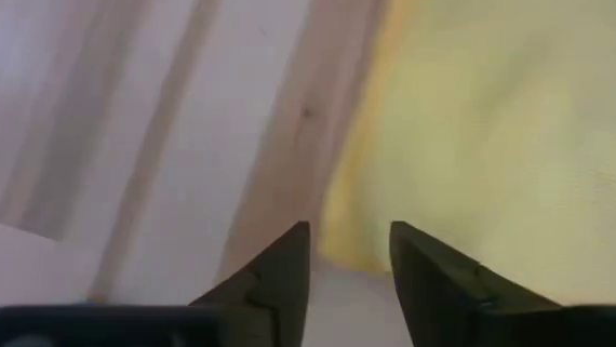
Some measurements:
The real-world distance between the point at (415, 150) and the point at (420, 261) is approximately 2.7 inches.
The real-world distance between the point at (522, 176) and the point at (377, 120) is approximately 2.6 inches.
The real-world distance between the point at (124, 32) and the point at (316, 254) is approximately 4.6 inches.
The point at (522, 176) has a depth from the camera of 5.7 inches.
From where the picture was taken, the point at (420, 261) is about 3.2 inches away.
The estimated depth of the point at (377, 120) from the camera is 5.6 inches.
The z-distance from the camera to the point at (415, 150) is 5.6 inches.
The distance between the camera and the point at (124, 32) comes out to 5.5 inches.
